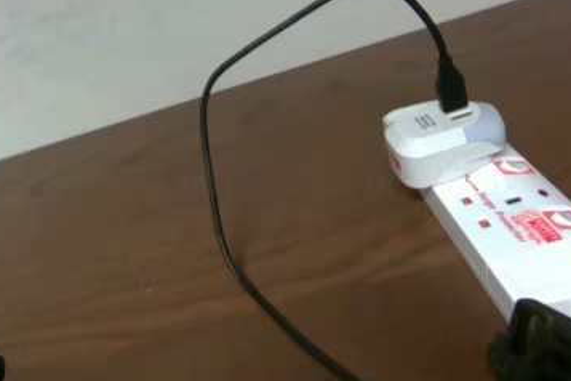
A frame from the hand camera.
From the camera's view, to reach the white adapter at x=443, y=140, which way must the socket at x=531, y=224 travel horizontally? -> left
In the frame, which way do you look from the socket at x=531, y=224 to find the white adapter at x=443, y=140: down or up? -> up
